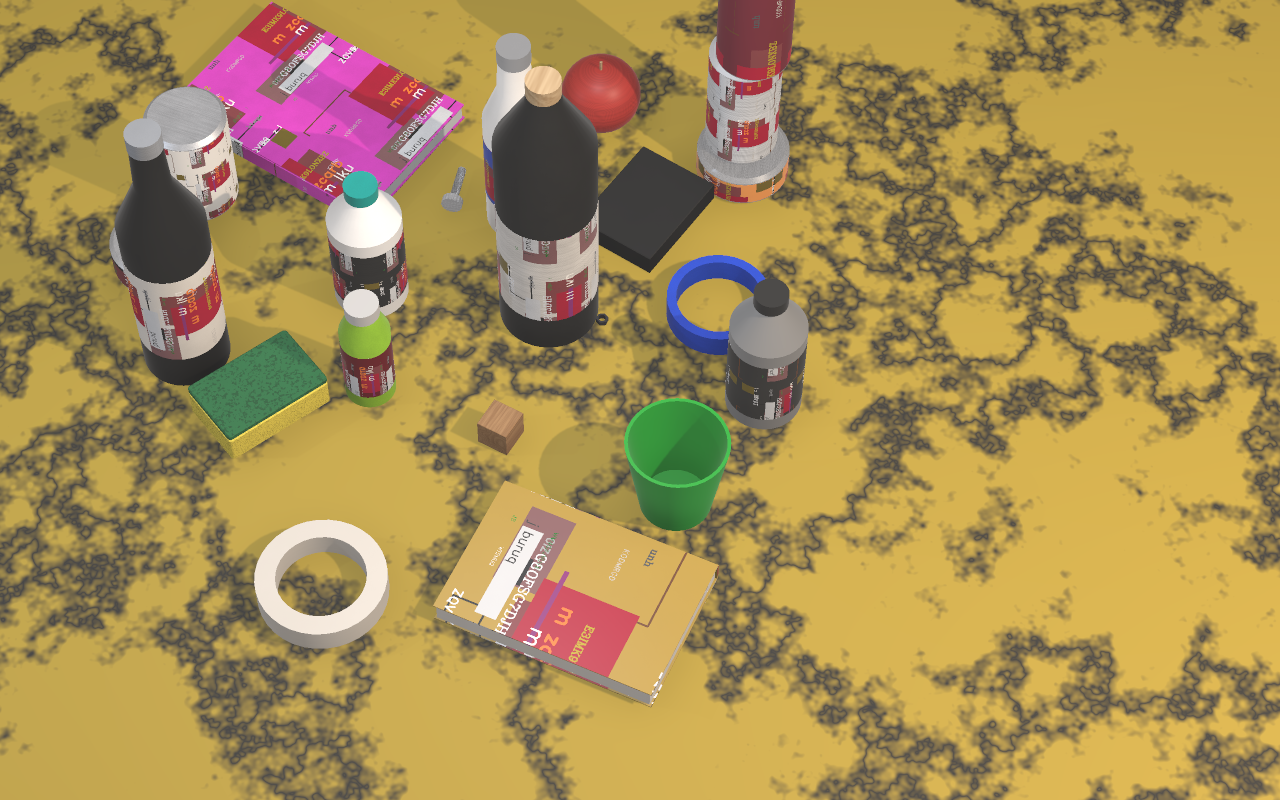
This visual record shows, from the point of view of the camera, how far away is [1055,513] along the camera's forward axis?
8.051 ft

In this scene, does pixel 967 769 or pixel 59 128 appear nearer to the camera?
pixel 967 769

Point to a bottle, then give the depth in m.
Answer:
[169, 265], 2.375 m

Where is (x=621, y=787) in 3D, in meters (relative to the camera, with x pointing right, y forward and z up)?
(-0.015, 2.305, -0.310)

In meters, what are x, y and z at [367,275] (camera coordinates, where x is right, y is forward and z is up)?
(-0.237, 2.507, 0.108)

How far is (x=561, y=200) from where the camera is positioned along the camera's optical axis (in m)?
2.38

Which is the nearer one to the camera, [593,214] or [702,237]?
[593,214]

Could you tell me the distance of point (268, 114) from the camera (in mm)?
2667

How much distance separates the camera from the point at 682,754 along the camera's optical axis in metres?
2.32

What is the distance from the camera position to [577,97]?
263.6cm

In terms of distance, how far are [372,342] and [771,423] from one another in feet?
1.16

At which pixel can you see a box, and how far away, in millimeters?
[649,208], 2606 millimeters

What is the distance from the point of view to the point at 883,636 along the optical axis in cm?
238.5

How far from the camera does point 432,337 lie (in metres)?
2.55

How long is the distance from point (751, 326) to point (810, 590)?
8.91 inches

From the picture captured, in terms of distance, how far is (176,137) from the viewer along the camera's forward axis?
2.53 metres

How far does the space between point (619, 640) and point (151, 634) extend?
1.272ft

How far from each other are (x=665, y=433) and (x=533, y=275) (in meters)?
0.18

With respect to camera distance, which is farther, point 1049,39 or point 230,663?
point 1049,39
